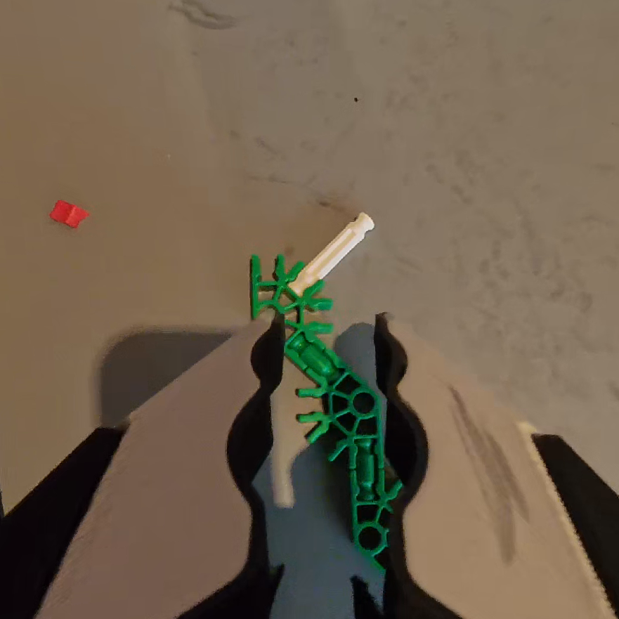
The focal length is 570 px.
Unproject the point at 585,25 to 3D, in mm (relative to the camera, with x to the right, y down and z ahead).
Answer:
(96, -95, 205)

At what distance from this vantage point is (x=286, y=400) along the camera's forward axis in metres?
0.167

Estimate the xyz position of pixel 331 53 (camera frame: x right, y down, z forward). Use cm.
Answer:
(0.9, -8.2, 20.0)

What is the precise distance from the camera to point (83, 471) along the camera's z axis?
0.086m

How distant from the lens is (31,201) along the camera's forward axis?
0.602 feet

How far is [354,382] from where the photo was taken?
165mm

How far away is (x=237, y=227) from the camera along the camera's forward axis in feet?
0.598

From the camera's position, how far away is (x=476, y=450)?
0.289 ft

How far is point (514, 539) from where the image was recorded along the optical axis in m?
0.071

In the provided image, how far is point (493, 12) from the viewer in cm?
20.6

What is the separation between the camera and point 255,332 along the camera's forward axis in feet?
0.404
